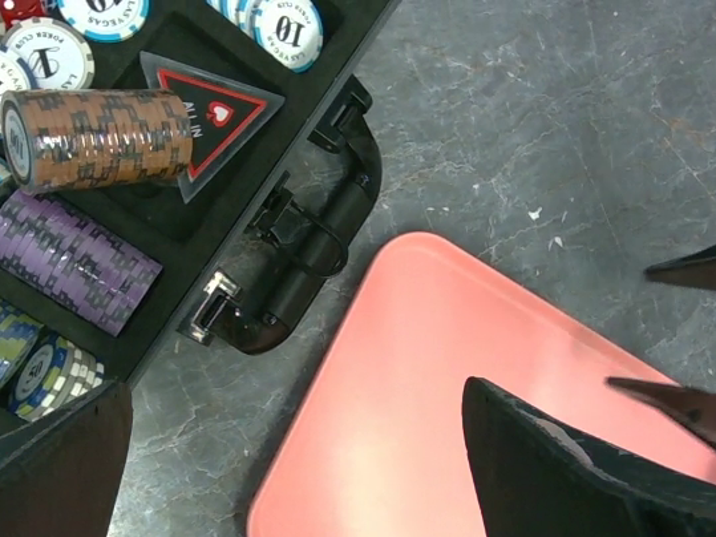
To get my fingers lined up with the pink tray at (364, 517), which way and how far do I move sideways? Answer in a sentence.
The lateral shift required before the jaws line up with the pink tray is 4.0 cm to the right.

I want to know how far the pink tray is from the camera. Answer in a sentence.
Seen from the camera, the pink tray lies at a depth of 34.5 cm.

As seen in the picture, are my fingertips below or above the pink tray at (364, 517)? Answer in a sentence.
The fingertips appear above the pink tray at (364, 517) in the picture.

